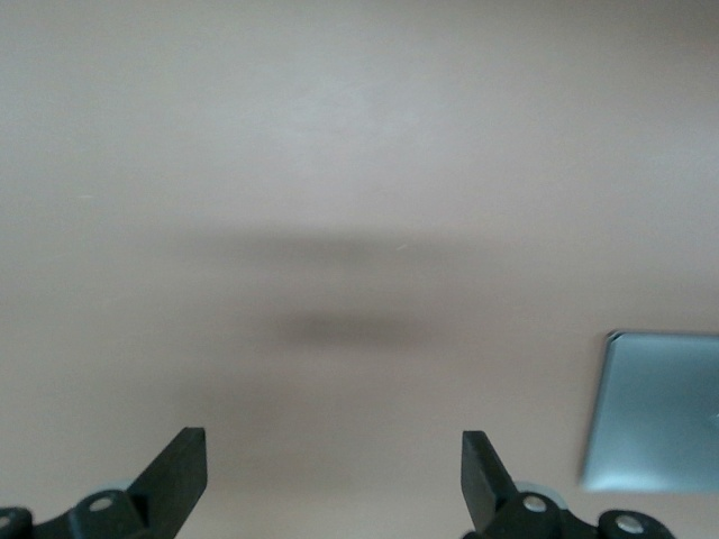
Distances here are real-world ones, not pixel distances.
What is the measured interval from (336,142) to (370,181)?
0.052m

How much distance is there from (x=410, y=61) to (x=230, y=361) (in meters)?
0.370

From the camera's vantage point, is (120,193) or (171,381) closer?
(120,193)

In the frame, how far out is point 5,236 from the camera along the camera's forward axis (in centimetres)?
44.6

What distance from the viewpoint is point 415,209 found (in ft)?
1.516

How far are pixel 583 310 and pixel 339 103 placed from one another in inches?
13.93

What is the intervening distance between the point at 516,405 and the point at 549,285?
0.150m

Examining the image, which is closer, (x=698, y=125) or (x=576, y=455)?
(x=698, y=125)

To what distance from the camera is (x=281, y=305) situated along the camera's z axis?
47.7cm

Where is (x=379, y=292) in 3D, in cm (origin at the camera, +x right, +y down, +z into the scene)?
(1.8, 2.0, 47.9)

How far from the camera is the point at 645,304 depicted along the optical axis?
0.499m

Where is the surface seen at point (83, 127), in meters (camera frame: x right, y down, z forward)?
(-0.277, -0.146, 0.427)

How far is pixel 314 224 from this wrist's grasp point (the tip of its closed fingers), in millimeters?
320

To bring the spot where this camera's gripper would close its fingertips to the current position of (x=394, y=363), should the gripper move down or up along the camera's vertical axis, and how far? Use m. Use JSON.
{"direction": "down", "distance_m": 0.039}

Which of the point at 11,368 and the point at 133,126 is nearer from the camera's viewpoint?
the point at 133,126

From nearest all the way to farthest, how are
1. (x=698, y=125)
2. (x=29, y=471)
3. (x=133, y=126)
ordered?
(x=133, y=126) → (x=698, y=125) → (x=29, y=471)

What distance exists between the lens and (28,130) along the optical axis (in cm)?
42.5

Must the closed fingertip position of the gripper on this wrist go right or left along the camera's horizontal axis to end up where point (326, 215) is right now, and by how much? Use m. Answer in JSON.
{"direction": "left", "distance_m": 0.028}

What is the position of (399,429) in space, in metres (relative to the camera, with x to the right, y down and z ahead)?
(0.043, 0.185, 0.517)

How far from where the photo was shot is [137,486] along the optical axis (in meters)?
0.116

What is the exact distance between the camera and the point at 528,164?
45.8 centimetres

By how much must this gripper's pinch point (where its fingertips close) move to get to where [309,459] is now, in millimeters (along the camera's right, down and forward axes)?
(-54, 160, 355)

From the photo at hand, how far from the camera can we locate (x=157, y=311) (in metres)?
0.471

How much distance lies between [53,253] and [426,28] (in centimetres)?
44.5

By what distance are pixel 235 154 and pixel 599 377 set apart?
48.5 cm

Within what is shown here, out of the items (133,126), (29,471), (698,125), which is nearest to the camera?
(133,126)

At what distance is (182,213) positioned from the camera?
0.450 meters
